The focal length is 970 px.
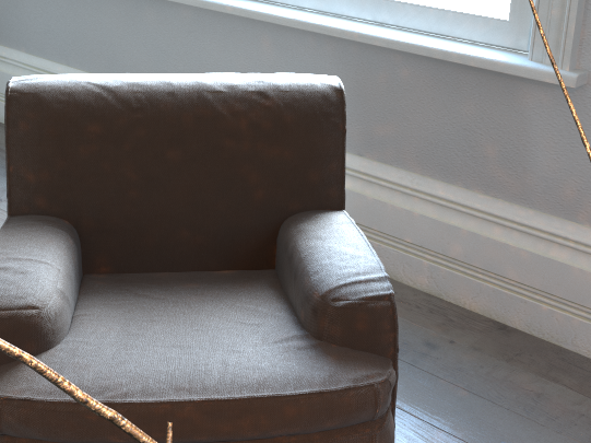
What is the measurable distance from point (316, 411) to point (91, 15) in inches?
100

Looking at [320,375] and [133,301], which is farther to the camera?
[133,301]

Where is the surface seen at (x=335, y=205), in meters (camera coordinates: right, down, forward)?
(0.10, -0.04, 2.32)

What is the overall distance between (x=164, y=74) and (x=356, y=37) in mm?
821

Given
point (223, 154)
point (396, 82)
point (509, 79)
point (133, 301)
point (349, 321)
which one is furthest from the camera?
point (396, 82)

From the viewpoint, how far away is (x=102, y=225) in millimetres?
2227

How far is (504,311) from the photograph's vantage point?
2871mm

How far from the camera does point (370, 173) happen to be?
3.07m

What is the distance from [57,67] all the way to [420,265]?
190 cm

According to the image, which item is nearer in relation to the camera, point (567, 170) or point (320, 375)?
point (320, 375)

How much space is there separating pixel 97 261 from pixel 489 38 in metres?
1.27

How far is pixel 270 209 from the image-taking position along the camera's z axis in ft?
7.48

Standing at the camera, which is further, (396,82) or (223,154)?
(396,82)

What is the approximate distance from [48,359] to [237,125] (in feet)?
2.39

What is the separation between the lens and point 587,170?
2.61 m

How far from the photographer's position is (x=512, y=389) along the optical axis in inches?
101

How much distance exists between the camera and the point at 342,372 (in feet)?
5.84

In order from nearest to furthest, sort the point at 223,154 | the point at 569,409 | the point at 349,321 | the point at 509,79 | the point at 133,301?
the point at 349,321
the point at 133,301
the point at 223,154
the point at 569,409
the point at 509,79

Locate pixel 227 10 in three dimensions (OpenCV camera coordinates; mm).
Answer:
(-228, -710, 3222)

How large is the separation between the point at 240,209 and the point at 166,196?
0.58 ft

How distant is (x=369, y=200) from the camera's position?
3082 millimetres

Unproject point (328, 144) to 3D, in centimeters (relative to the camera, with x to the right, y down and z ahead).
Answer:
(8, -18, 227)

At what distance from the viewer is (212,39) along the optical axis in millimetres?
3406
